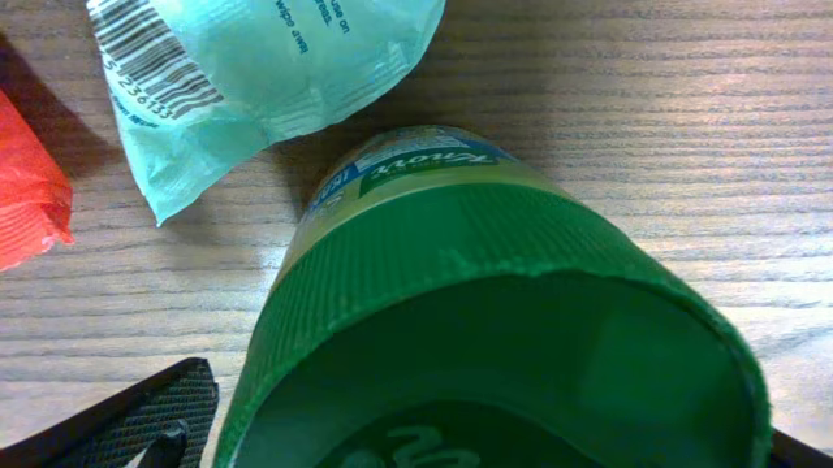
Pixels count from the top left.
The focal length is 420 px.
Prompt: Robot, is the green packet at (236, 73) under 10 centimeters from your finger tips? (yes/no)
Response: Yes.

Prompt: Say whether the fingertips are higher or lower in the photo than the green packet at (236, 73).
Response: Lower.

